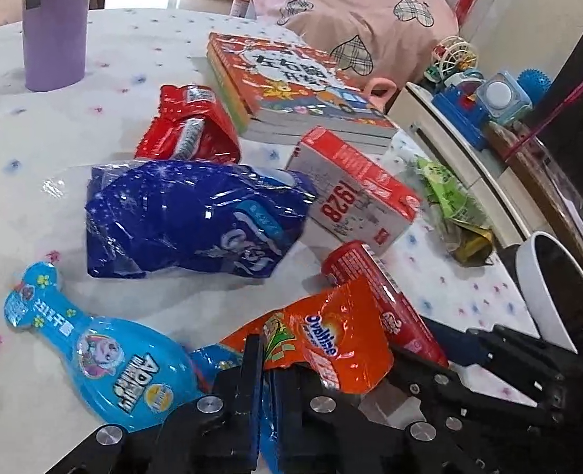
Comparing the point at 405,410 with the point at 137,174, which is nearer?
the point at 137,174

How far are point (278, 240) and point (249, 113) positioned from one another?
126 mm

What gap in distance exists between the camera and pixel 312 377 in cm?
9.3

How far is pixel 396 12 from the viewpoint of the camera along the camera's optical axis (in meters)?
1.138

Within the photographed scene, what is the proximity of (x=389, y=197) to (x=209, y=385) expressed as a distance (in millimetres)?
141

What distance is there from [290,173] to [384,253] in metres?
0.086

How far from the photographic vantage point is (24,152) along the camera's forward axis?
16.0cm

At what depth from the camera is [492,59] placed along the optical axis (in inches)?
46.55

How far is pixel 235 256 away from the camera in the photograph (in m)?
0.148

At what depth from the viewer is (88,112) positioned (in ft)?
0.668

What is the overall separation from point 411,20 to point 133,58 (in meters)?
1.343

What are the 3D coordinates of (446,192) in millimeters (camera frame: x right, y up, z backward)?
(143, 42, -274)

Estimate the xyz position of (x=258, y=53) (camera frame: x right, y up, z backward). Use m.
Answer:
(-0.030, 0.194, -0.304)

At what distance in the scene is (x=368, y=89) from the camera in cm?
134.4

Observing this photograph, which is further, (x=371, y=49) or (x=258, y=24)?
(x=371, y=49)

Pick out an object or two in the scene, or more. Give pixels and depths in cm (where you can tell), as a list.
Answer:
- blue wrapper strip (270, 441)
- orange Ovaltine foil sachet (326, 335): 11.5 cm

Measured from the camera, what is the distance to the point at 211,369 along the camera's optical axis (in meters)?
0.122

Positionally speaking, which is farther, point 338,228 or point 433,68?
point 433,68
